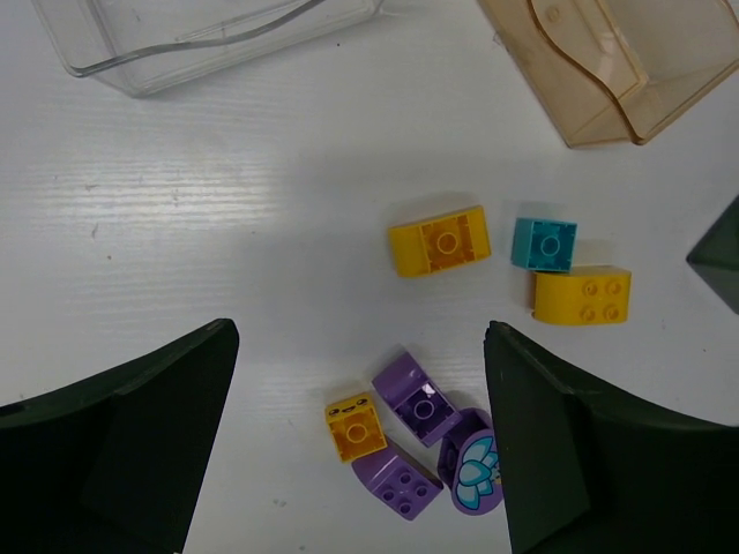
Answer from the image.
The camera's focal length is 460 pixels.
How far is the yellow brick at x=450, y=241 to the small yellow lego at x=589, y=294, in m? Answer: 0.091 m
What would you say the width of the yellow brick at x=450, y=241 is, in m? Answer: 0.032 m
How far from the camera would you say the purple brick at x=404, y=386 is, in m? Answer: 0.289 m
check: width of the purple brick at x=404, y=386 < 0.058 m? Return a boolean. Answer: true
